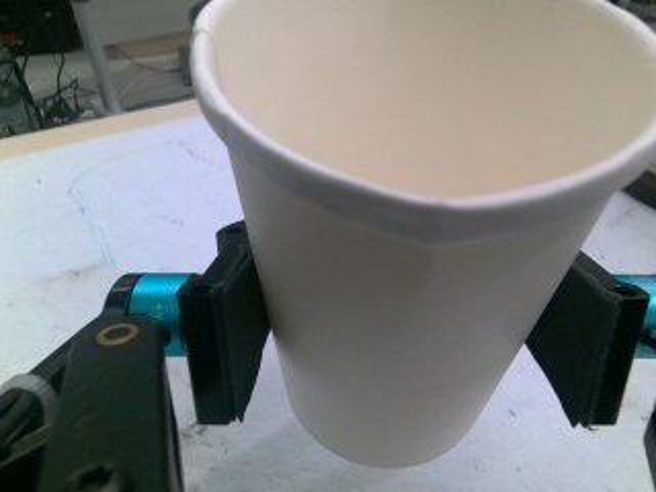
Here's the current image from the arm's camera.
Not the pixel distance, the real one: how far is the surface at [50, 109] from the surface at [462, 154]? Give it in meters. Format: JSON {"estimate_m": 1.926}
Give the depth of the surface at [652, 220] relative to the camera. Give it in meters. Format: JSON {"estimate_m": 0.242}
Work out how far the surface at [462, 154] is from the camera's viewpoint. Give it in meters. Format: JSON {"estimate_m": 0.089}
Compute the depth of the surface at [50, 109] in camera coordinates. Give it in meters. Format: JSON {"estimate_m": 1.650}
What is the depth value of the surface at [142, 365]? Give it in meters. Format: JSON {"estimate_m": 0.064}
